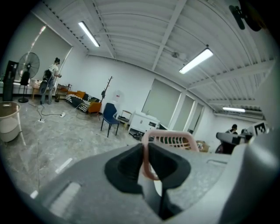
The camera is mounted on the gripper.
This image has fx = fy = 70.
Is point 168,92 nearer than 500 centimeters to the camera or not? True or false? True.
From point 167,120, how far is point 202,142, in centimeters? Approximately 182.6 centimeters.
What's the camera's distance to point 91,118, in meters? Approximately 1.989 meters.
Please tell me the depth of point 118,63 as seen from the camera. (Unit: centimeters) About 261.0 centimeters.
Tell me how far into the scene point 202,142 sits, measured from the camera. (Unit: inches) About 80.2 inches.
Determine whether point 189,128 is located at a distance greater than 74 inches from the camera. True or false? True.
